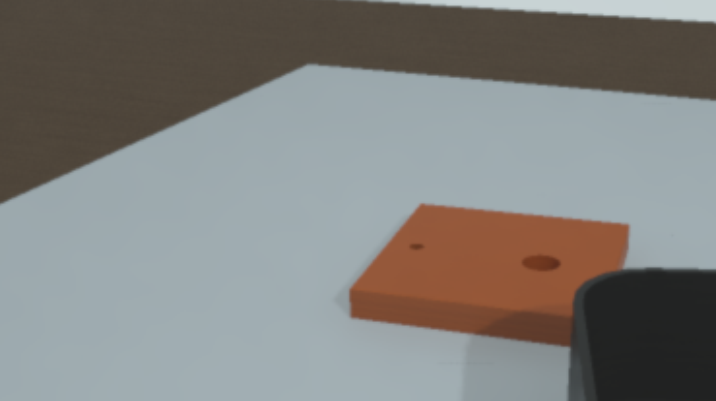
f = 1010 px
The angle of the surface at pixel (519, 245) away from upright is 90°.
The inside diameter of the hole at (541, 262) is 13 mm.
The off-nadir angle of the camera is 69°.
